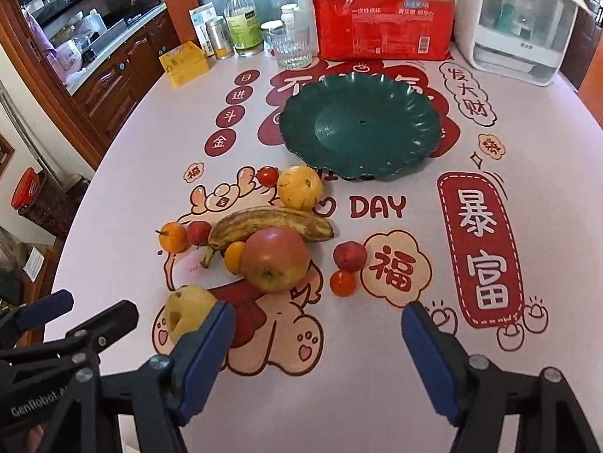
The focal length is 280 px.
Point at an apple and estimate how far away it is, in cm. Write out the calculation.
Location: (275, 259)
Opposite edges: (240, 260), (310, 260)
Apparent size = 310 − 240 = 70 px
Physical size ≈ 6.9 cm
Depth = focal length × physical size ÷ apparent size = 280 × 6.9 ÷ 70 = 27.6 cm
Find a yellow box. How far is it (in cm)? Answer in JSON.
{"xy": [183, 63], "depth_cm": 52.6}
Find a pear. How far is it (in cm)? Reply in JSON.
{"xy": [188, 311], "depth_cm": 24.0}
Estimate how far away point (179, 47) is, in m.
0.59
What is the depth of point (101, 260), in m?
0.35
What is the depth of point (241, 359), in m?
0.27
